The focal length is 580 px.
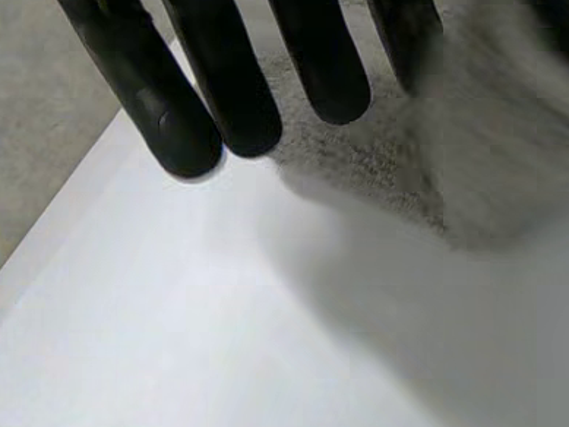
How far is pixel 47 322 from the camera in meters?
0.397

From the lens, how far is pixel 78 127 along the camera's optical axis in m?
0.608

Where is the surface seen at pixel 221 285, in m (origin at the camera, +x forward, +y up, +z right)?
(0.246, -0.030, -0.025)

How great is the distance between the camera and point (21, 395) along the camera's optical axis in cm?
36.2

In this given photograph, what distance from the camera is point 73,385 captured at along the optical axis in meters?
0.310

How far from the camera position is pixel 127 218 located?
38.6 cm

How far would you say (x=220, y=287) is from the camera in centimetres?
24.6

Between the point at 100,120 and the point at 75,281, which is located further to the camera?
the point at 100,120

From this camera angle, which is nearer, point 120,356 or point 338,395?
point 338,395

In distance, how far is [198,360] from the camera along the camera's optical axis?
229 millimetres

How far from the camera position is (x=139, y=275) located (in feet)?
1.049

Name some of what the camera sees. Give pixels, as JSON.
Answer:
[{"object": "cloth", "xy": [496, 141]}]

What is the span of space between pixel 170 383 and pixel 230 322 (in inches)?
1.42

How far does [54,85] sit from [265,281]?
0.453 m

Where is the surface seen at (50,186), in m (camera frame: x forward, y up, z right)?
(0.616, 0.029, -0.237)

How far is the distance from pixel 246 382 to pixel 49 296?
27.4 cm

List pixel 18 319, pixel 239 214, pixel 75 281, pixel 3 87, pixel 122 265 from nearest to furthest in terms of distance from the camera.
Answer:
pixel 239 214, pixel 122 265, pixel 75 281, pixel 18 319, pixel 3 87

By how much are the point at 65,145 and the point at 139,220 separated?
0.933ft
